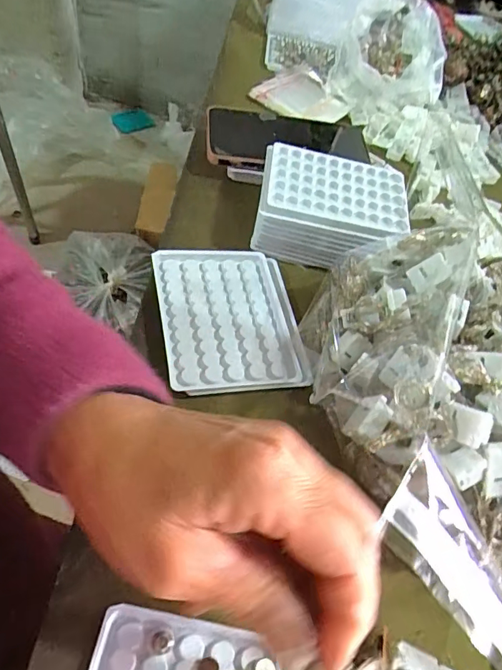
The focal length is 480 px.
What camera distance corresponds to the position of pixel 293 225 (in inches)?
16.26

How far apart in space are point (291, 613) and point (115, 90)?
84.04 inches

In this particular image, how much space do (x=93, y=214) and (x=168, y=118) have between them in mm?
668

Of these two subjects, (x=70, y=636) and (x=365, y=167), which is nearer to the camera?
(x=70, y=636)

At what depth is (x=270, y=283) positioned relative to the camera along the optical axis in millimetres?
414

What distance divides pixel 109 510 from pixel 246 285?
0.27m

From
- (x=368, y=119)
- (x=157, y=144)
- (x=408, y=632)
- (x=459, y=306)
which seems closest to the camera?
(x=408, y=632)

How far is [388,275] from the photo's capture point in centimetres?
36.7

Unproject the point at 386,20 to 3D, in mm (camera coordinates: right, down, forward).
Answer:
(165, -382, 613)

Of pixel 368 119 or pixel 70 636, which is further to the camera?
pixel 368 119

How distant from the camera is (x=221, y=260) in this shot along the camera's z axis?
0.42 metres

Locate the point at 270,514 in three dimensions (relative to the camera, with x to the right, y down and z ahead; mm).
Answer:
(7, 60, 157)

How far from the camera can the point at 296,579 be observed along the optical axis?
0.631 feet

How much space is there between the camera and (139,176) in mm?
1764

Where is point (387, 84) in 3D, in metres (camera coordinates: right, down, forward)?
(0.157, -0.286, 0.572)

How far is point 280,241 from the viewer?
1.411ft

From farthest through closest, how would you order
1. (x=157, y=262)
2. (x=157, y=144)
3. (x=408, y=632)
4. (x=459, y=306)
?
(x=157, y=144) → (x=157, y=262) → (x=459, y=306) → (x=408, y=632)

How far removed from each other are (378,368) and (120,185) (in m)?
1.52

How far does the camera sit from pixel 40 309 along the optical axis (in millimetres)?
230

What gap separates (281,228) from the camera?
41.6cm

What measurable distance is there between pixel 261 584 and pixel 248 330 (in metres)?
0.23

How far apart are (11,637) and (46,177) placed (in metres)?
1.64

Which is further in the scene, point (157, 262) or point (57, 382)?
point (157, 262)
